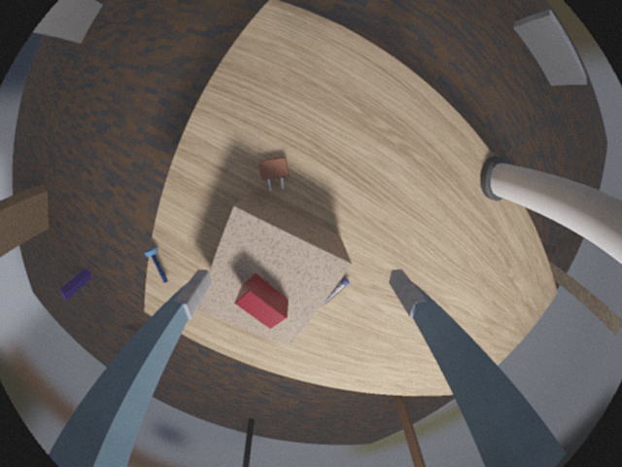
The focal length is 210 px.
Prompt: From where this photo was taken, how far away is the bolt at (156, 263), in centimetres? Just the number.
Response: 33.7

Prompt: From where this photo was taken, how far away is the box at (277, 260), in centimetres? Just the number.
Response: 25.5

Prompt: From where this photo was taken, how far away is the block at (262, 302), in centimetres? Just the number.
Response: 23.1

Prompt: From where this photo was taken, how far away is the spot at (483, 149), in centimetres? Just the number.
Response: 29.2

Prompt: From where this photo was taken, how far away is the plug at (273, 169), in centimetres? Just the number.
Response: 29.0

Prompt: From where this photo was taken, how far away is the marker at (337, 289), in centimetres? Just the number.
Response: 36.8

